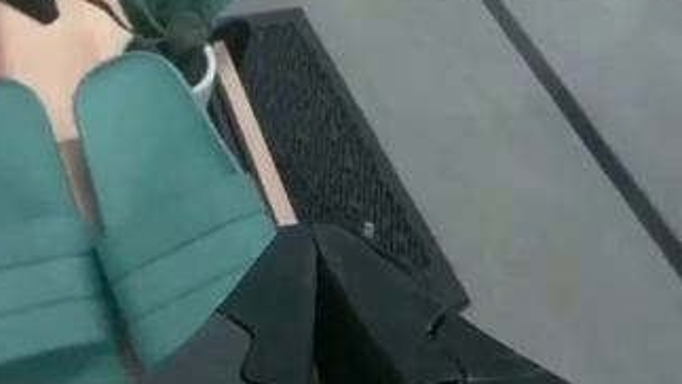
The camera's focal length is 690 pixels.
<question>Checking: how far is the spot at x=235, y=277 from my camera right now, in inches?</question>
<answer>around 14.5 inches</answer>
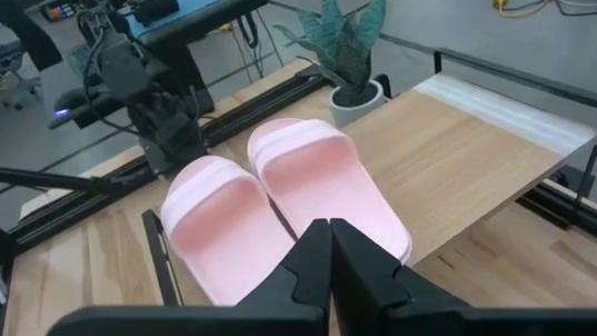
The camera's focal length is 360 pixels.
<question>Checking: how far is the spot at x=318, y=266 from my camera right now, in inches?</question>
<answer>around 2.9 inches</answer>
